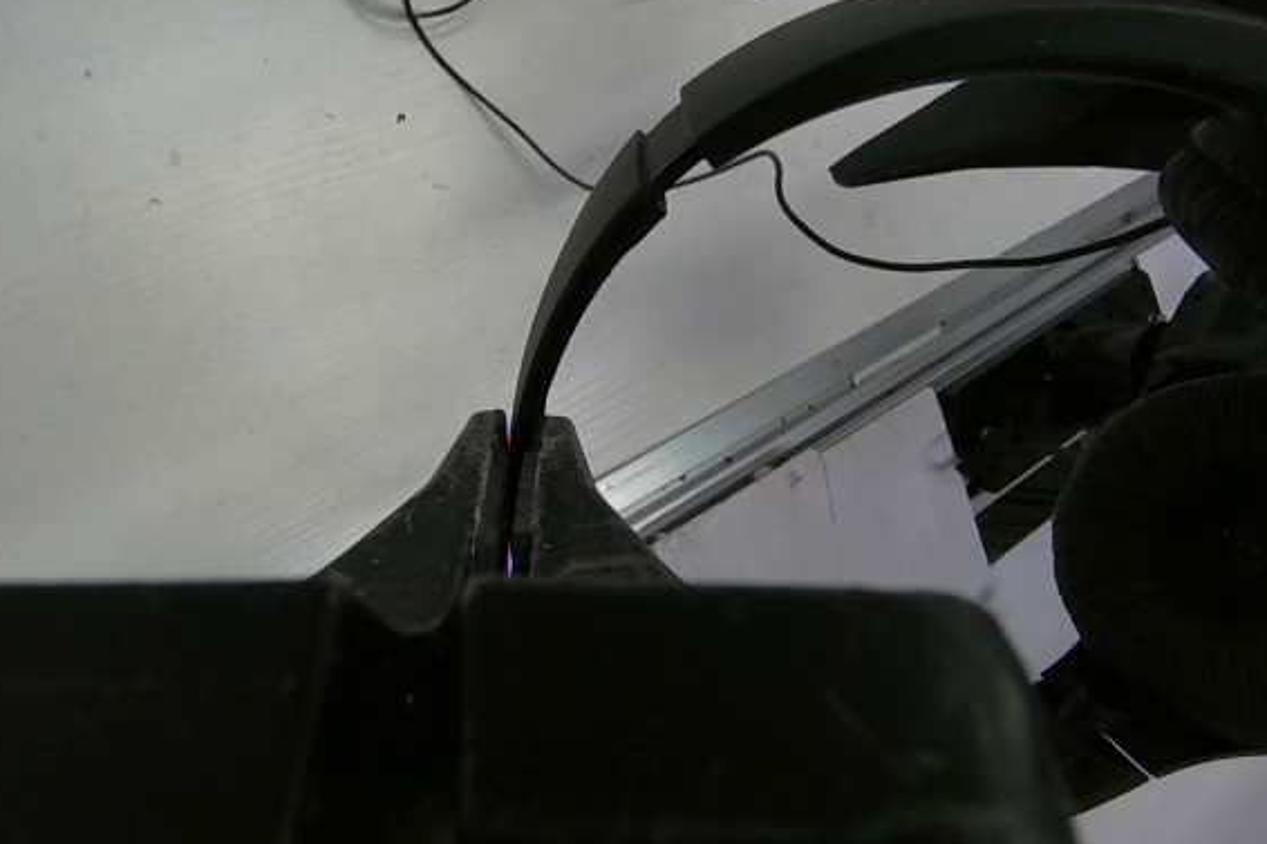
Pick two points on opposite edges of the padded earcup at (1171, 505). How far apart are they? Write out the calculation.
Actual size ≈ 6.0 cm
Edges: (1171, 388), (1171, 708)
Size in the image = 708 - 388 = 320 px
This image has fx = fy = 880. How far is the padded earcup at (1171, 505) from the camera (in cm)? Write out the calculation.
Distance from the camera = focal length * actual size / size in the image = 880 * 6.0 / 320 = 16.5 cm
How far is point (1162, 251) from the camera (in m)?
0.599
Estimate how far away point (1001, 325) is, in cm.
54.0
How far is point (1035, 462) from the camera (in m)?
0.544
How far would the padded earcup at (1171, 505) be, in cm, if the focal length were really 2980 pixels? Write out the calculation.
Distance from the camera = focal length * actual size / size in the image = 2980 * 6.0 / 320 = 55.9 cm
